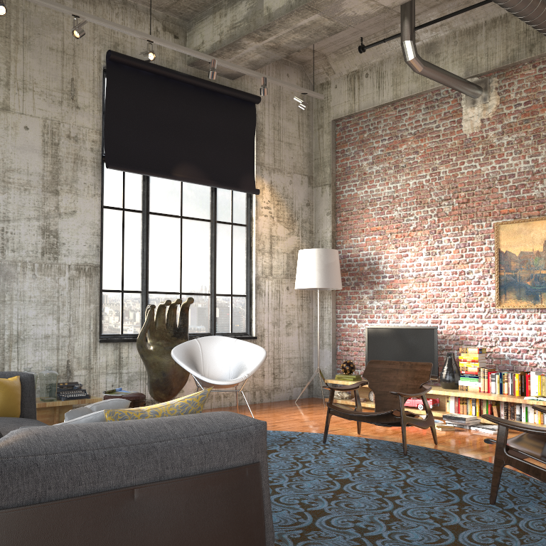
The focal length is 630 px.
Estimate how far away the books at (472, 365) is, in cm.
778.8
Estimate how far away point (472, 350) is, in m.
7.77
